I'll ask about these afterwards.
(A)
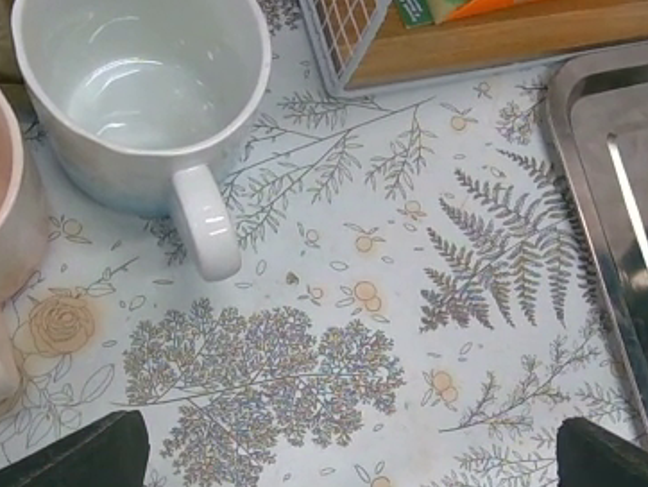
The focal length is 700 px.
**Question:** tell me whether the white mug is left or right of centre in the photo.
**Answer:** Left

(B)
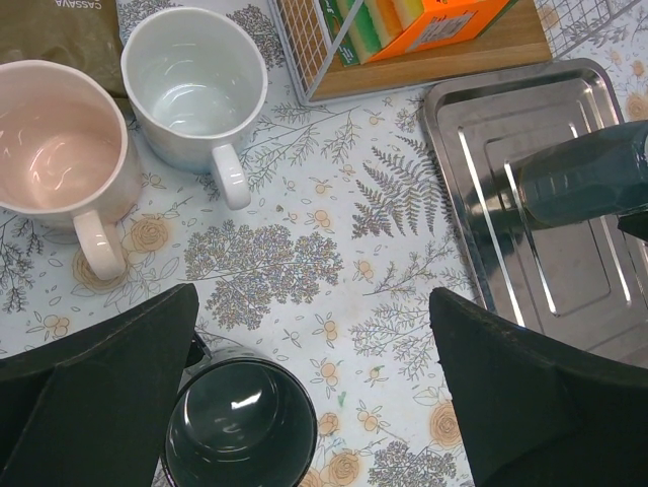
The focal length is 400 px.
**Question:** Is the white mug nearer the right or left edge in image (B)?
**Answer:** Left

